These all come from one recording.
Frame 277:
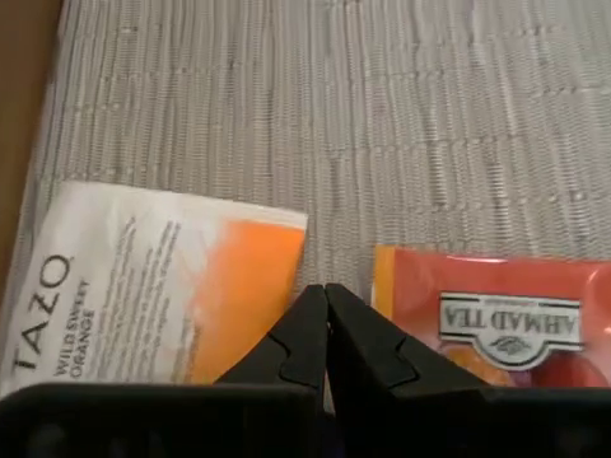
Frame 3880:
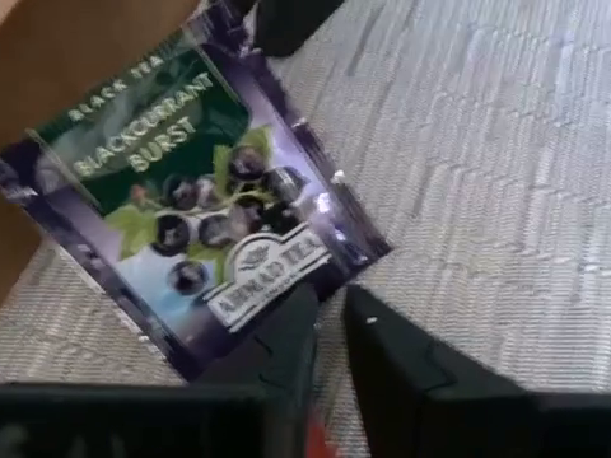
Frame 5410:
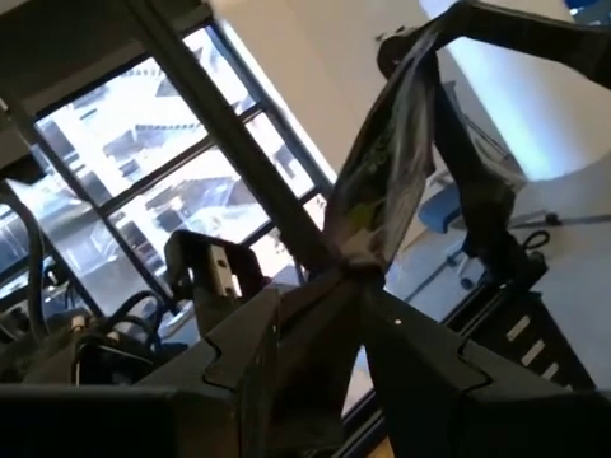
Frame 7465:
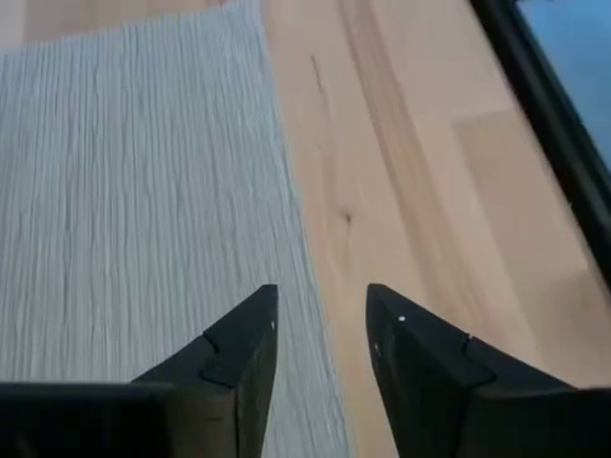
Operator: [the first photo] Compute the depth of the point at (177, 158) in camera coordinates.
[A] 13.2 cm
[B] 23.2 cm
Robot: A
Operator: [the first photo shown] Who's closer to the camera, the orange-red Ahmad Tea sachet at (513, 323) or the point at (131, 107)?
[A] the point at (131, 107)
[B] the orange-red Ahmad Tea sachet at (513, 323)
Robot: B
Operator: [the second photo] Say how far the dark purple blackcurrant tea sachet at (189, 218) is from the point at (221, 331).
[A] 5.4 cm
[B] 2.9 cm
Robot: B
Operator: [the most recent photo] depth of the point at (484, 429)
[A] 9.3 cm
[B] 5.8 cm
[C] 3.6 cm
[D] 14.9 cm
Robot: B
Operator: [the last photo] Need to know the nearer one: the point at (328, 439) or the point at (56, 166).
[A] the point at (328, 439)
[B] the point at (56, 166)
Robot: A
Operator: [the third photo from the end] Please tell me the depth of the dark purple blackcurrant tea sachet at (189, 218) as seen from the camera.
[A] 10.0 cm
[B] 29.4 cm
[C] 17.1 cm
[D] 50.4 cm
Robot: A
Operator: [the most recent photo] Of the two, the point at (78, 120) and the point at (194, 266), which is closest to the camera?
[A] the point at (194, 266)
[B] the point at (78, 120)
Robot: A
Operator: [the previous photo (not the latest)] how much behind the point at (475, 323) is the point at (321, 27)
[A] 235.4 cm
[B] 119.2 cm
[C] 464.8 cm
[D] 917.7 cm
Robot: A
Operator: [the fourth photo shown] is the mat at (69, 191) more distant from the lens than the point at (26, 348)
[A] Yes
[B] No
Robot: A
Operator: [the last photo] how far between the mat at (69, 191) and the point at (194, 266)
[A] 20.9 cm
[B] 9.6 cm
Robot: B
